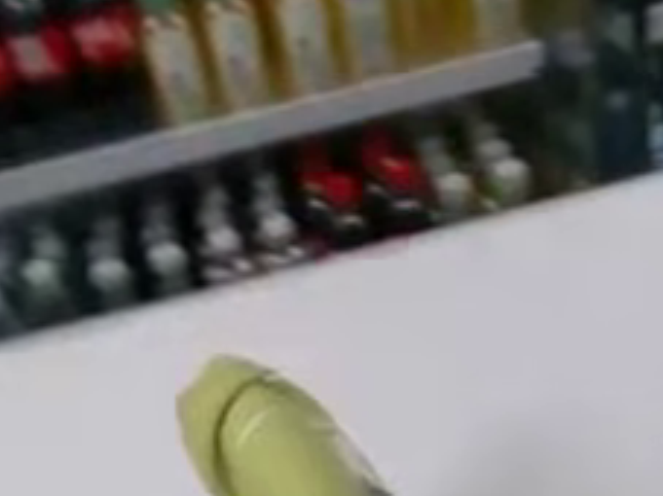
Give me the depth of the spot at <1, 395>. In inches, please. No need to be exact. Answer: around 22 in
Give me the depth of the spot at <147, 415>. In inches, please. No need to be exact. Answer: around 20 in
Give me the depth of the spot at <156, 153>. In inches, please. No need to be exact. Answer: around 43 in
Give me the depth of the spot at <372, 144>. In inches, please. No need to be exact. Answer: around 50 in
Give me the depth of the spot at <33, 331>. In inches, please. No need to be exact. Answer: around 45 in
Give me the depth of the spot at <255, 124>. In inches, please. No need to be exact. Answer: around 43 in
